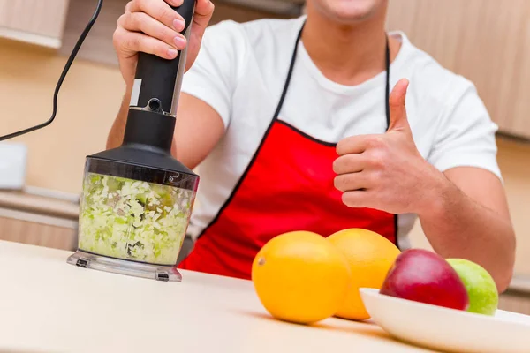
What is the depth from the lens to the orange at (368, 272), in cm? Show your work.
Edge pixels: (363, 229), (363, 320)
Actual span parallel to the image plane ≈ 8.1 cm
Span in pixels = 320 - 229 = 91 px
Focal length ≈ 660 px
Distance from the camera = focal length * actual span / span in pixels = 660 * 8.1 / 91 = 58.7 cm
